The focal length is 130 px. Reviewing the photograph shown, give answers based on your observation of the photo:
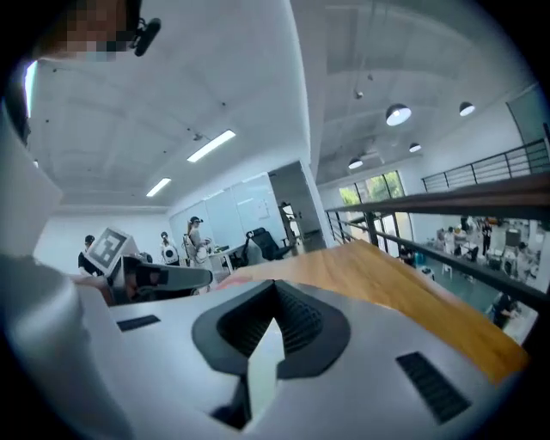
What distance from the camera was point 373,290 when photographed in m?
0.319

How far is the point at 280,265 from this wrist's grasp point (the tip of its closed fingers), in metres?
0.787

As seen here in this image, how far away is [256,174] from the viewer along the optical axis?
125.61 inches

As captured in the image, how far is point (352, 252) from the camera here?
0.653m

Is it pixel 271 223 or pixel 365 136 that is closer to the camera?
pixel 271 223

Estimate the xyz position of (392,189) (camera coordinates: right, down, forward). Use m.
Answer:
(5.627, -1.267, 4.994)

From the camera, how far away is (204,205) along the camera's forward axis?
359.6cm

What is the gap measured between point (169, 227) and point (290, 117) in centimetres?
546.5

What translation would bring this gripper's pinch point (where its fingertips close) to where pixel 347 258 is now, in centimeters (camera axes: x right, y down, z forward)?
(37.8, 17.1, 50.2)

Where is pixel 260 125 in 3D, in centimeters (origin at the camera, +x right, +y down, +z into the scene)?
(-41.1, -231.0, 292.7)

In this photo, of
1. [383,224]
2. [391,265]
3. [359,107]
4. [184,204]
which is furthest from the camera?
[383,224]

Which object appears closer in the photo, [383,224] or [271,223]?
[271,223]

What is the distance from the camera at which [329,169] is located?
5.160m

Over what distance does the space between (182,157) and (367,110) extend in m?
5.454

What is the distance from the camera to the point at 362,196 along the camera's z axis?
540.2 centimetres

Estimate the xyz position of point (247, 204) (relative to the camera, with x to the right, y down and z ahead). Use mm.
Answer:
(-747, -273, 3284)

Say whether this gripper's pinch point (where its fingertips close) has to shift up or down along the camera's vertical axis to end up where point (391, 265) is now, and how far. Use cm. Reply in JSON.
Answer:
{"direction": "down", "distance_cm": 14.4}

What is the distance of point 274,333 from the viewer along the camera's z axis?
0.957 feet

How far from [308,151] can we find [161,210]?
17.373 ft

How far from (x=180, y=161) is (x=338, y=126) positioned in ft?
16.062

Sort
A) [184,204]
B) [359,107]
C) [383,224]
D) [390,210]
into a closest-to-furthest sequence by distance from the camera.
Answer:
[390,210]
[359,107]
[184,204]
[383,224]

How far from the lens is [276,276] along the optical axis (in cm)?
68.7

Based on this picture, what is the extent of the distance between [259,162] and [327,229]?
2362mm

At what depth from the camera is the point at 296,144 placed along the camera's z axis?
9.493 feet

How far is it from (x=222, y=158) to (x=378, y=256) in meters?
4.026

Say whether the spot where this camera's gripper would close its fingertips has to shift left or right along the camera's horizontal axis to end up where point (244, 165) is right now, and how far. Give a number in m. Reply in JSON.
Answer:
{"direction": "left", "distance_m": 0.856}
